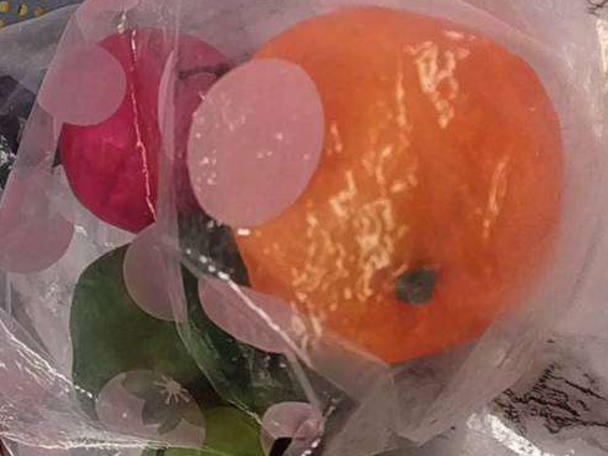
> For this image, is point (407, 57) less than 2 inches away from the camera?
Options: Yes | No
No
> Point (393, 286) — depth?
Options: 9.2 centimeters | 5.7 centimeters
9.2 centimeters
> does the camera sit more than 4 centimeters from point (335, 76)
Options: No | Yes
Yes
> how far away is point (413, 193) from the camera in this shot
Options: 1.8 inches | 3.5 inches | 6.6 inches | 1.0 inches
3.5 inches
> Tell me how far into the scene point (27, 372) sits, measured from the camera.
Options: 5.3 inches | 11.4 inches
5.3 inches
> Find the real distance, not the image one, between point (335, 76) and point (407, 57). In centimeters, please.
1.8 centimeters
